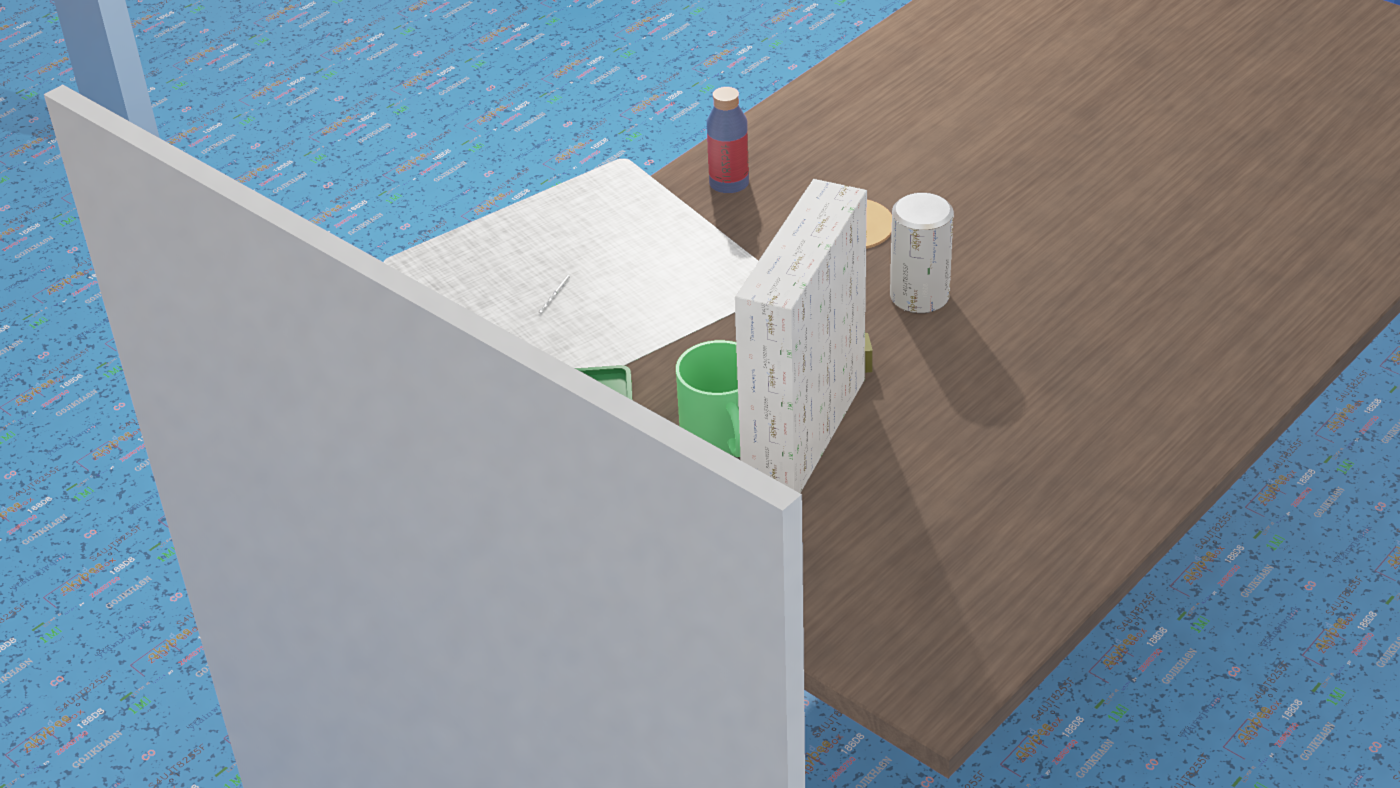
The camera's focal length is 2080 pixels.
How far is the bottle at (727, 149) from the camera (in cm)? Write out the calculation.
Real size ≈ 13.0 cm
Edge pixels: (725, 87), (729, 192)
Apparent size = sqrt((729 - 725)^2 + (192 - 87)^2) = 105 px
Depth = focal length * real size / apparent size = 2080 * 13.0 / 105 = 257.5 cm
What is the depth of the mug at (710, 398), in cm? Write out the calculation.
Real size ≈ 6.3 cm
Edge pixels: (678, 400), (737, 398)
Apparent size = sqrt((737 - 678)^2 + (400 - 398)^2) = 59 px
Depth = focal length * real size / apparent size = 2080 * 6.3 / 59 = 222.1 cm
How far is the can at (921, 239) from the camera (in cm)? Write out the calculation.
Real size ≈ 13.3 cm
Edge pixels: (920, 313), (922, 193)
Apparent size = sqrt((922 - 920)^2 + (313 - 193)^2) = 120 px
Depth = focal length * real size / apparent size = 2080 * 13.3 / 120 = 230.5 cm
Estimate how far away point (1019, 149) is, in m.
2.535
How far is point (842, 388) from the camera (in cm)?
214.2
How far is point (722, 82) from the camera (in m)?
3.849
